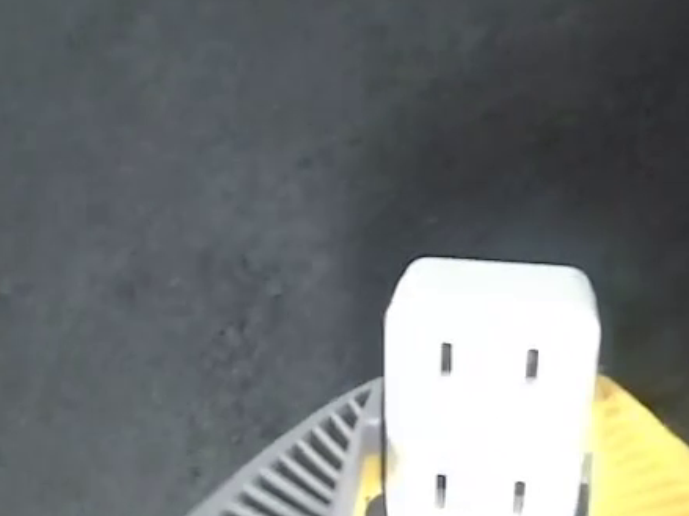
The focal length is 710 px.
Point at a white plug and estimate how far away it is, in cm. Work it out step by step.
Location: (492, 341)
Edge pixels: (384, 419), (586, 433)
Span in the image = sqrt((586 - 384)**2 + (433 - 419)**2) = 202 px
Actual span ~ 3.1 cm
Depth = focal length * actual span / span in the image = 710 * 3.1 / 202 = 10.9 cm
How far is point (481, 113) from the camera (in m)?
0.10
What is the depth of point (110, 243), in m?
0.11
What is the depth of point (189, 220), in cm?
11.1
